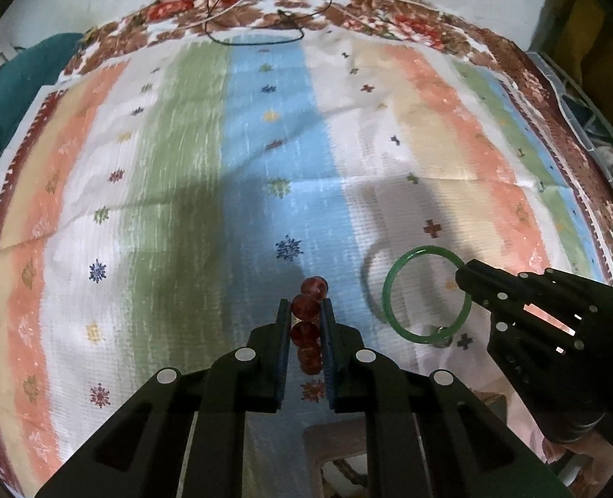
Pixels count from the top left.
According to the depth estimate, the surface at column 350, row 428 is 156 millimetres from the camera.
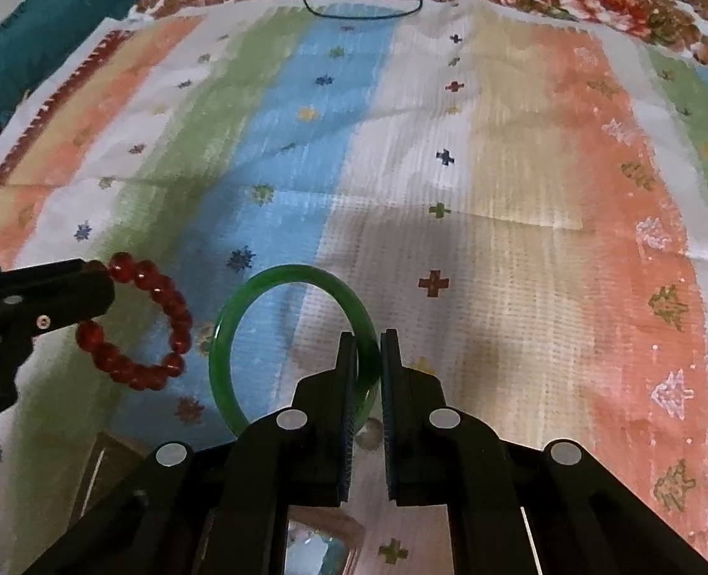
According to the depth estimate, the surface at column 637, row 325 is 221 millimetres from the camera.
